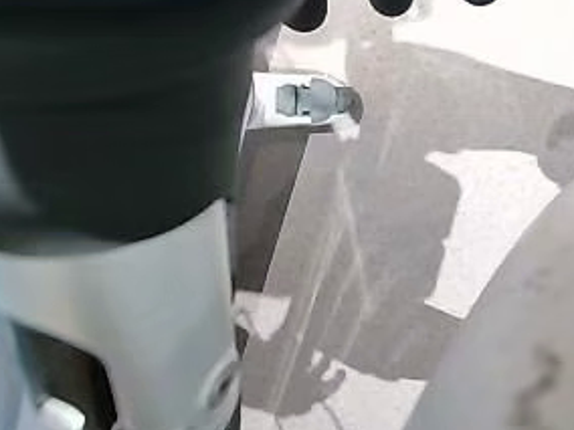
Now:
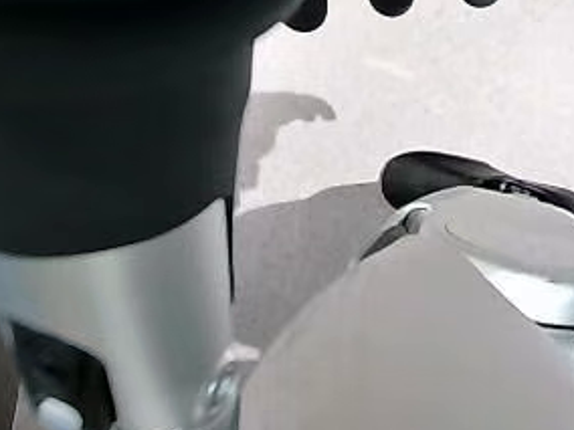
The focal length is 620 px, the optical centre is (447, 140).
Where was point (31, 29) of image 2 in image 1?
on the gripper
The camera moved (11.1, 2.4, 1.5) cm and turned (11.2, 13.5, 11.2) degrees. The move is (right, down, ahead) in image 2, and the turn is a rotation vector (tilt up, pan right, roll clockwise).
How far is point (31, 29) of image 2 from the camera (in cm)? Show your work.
Same point in image 1: it moves with the camera, so can't triangulate
Depth ≈ 4.8 cm
